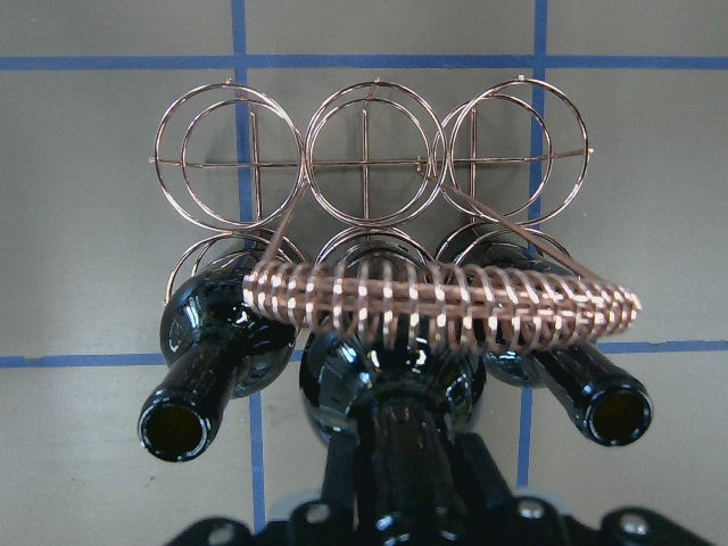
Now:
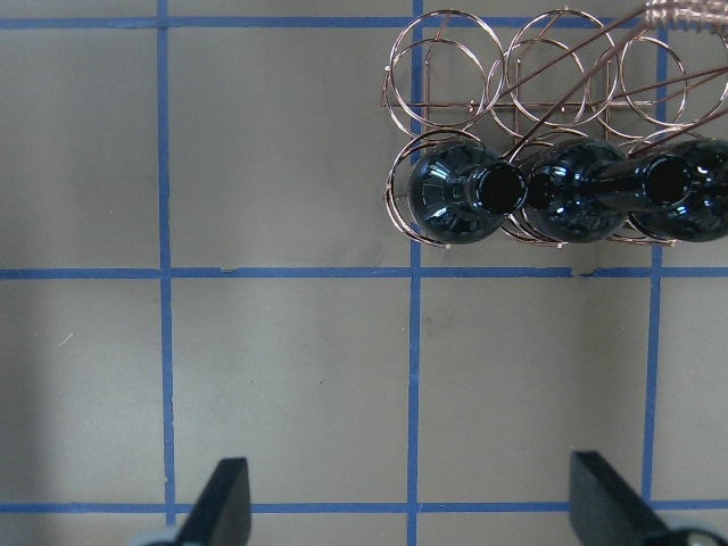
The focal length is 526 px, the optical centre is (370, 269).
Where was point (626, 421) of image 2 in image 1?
hidden
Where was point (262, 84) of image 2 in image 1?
[54, 142]
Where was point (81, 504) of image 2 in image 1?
out of view
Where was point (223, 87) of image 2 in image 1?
[7, 145]
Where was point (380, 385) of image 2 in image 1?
[220, 479]
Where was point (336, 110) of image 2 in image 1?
[147, 172]
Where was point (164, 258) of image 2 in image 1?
out of view
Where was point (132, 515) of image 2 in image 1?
out of view
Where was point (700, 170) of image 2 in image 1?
hidden
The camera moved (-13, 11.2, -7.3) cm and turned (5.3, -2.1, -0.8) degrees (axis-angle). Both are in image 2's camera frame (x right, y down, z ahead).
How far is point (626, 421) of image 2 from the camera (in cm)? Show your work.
Match in image 1: hidden, so can't triangulate
Depth by eye ≈ 53.1 cm
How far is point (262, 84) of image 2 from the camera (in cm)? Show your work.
Match in image 1: (54, 142)
Lens distortion: small
Corrected for the turn = (54, 142) rotated by (-5.3, 2.1, 0.8) degrees = (86, 191)
Parallax in x = 86 - 262 = -176 px
Pixels from centre = 86 - 370 = -284 px
Depth = (focal length * move right - pixels from centre * move ahead) / parallax = (526 * (-13) - (-284) * (-7.3)) / (-176) = (-6838 - 2073.2) / (-176) = -8911.2 / (-176) = 50.6 cm
